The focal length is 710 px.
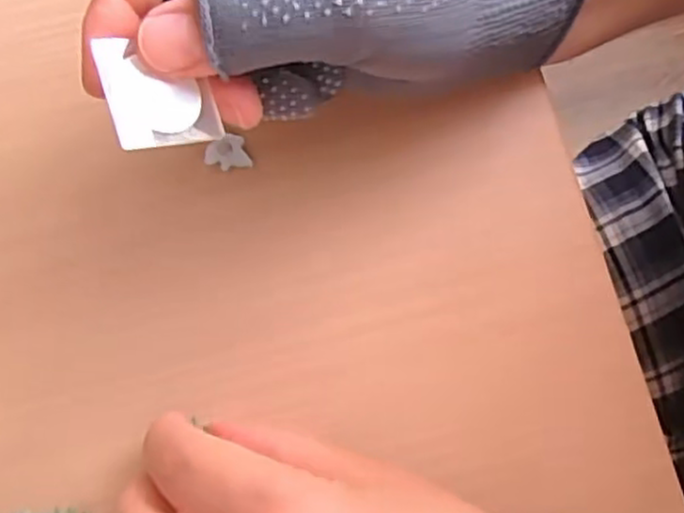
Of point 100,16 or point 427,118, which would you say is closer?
point 100,16

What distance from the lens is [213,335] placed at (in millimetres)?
249

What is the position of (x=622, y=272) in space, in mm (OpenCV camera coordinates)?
(167, 10, 423)

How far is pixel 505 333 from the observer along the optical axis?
252 millimetres

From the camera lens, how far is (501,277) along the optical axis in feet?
0.84

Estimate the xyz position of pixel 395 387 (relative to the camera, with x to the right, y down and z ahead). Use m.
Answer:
(0.018, 0.046, 0.247)

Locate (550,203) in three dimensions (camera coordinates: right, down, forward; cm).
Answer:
(7.6, -1.9, 26.0)

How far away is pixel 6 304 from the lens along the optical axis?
0.25 meters

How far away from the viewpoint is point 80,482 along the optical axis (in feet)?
0.78

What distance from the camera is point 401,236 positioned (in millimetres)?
258

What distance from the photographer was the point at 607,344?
251 mm

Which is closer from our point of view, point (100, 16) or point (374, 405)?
point (100, 16)

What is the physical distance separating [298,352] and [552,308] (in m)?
0.09

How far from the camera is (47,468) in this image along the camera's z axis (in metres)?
0.24

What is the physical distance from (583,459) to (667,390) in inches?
8.68

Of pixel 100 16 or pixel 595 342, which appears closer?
pixel 100 16

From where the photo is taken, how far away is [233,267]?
0.26m

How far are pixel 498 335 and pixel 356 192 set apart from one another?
0.238 feet

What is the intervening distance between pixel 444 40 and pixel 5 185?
16.4 centimetres

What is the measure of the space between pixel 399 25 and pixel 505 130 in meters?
0.09
